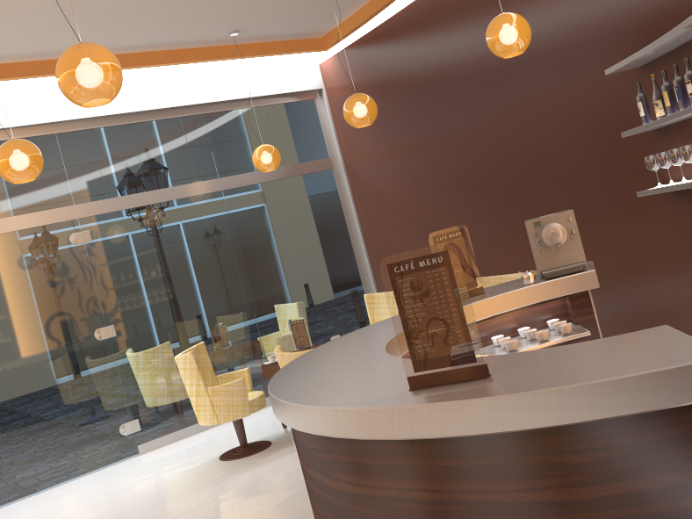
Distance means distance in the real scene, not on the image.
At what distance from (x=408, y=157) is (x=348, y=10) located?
1.73 meters

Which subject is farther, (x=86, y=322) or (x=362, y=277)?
(x=362, y=277)

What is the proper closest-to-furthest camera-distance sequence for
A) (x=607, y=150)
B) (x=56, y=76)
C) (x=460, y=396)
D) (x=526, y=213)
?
1. (x=460, y=396)
2. (x=56, y=76)
3. (x=607, y=150)
4. (x=526, y=213)

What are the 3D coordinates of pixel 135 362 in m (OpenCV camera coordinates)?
(-2.18, 1.06, 8.11)

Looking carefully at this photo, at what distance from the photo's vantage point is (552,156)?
6.69 meters

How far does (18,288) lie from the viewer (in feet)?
24.9

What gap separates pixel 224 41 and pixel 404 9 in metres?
1.96

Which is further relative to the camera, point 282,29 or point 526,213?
point 282,29

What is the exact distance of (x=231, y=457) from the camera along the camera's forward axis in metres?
6.84

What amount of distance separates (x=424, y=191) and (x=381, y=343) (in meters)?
5.17

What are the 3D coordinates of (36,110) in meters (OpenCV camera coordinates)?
(-3.10, -1.50, 7.78)

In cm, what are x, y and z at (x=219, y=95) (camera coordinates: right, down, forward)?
(-145, -188, 888)

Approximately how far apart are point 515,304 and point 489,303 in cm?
16

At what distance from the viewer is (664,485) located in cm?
196

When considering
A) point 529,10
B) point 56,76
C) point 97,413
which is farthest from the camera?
point 97,413

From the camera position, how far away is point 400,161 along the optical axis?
28.7ft

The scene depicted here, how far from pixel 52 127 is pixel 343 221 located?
3560 mm

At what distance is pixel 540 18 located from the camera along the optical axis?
637cm

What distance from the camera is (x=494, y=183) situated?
7530mm

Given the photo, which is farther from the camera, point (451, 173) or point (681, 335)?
point (451, 173)

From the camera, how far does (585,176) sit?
20.9ft

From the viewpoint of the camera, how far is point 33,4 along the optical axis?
6074 millimetres

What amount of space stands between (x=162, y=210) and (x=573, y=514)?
701cm
